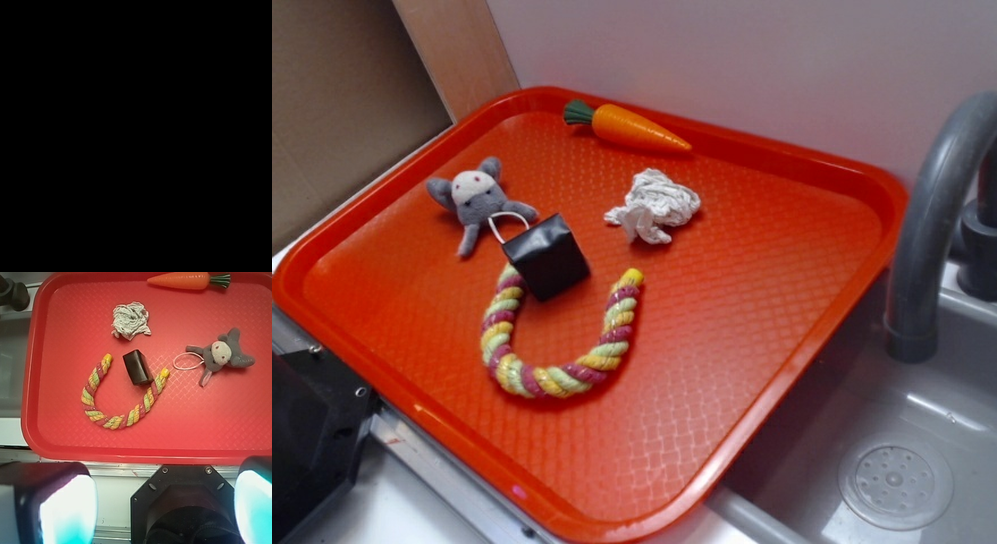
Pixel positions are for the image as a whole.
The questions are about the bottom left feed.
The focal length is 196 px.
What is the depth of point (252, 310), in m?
0.30
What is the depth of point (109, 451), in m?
0.28
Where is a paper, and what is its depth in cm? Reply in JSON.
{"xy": [131, 319], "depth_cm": 28.0}
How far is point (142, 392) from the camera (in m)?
0.29
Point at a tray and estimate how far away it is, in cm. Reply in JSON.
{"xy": [239, 431], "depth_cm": 28.2}
